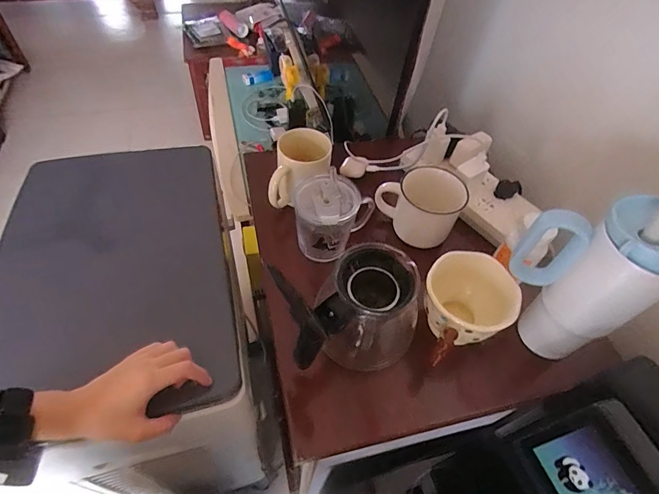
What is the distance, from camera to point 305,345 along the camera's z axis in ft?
1.353

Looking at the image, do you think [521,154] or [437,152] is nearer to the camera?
[437,152]

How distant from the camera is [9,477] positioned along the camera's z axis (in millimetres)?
366

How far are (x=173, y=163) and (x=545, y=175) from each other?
0.657m

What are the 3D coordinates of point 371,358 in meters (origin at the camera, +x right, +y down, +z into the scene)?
(0.050, 0.131, 0.461)

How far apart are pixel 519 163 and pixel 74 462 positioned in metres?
0.816

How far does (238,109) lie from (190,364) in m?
1.220

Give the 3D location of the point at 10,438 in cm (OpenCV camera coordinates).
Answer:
(-28.2, 17.0, 34.8)

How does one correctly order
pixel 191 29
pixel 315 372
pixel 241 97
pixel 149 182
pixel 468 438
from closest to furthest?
pixel 315 372 < pixel 468 438 < pixel 149 182 < pixel 241 97 < pixel 191 29

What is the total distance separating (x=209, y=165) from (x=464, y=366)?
0.553 metres

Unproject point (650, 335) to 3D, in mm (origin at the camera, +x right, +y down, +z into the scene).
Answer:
(457, 126, 560)

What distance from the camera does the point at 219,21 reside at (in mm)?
1875

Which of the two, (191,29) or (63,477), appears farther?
(191,29)

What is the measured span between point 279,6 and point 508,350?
6.848ft

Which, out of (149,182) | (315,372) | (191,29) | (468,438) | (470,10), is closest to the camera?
(315,372)

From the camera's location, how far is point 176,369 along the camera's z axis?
0.412 meters

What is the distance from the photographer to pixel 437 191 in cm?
55.1

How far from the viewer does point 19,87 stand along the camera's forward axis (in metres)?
2.200

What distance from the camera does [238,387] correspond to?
469 millimetres

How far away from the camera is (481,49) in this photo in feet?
2.598

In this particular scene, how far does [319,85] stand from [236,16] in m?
0.792

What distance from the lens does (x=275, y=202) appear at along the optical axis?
600 mm

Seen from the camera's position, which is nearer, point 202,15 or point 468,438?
point 468,438
